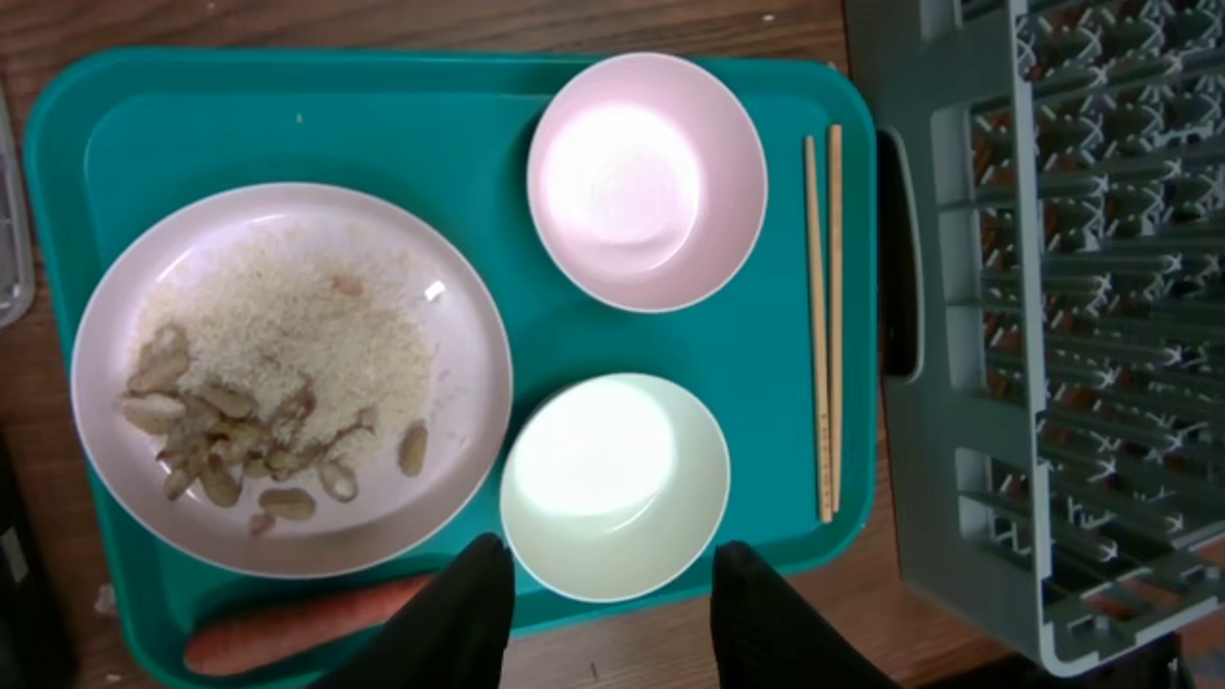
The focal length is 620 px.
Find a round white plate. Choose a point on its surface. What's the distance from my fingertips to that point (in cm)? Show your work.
Where the fingertips would meet: at (607, 565), depth ≈ 9.5 cm
Round white plate: at (358, 533), depth ≈ 31.4 cm
Ahead = object depth - fingertip depth = 31.4 - 9.5 = 21.9 cm
Right of the fingertips ≈ -12.8 cm
Down from the fingertips ≈ 6.1 cm
Total distance = √(ahead² + right² + down²) = √(21.9² + (-12.8)² + 6.1²) = 26.1 cm
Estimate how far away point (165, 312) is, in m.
0.277
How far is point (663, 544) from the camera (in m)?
0.340
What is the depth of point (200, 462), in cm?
28.2
